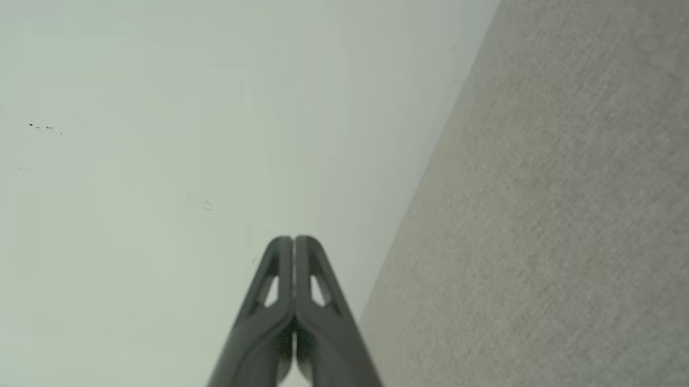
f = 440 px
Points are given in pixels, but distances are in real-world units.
Prompt: What distance is there between point (552,219) and point (278,212)?
Response: 49.4 cm

Prompt: Please determine whether point (4,24) is closer to the camera than point (665,353). True or false?
Response: False

Prompt: How much distance separates the camera from point (306,45)?
Response: 56.5 cm

Prompt: Tell me the distance between the camera and point (552,219).
Response: 23.4 cm

Prompt: How far does point (421,105) lie from the point of view of this shot?
Response: 61.5 cm

